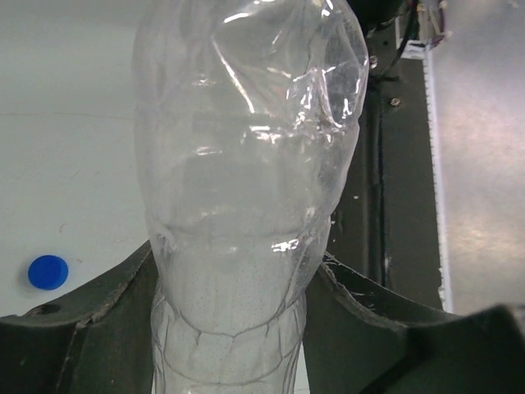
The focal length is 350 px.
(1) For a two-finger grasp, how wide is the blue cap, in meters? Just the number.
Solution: 0.032
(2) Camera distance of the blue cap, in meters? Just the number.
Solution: 0.303
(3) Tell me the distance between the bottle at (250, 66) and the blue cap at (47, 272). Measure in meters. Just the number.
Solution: 0.297
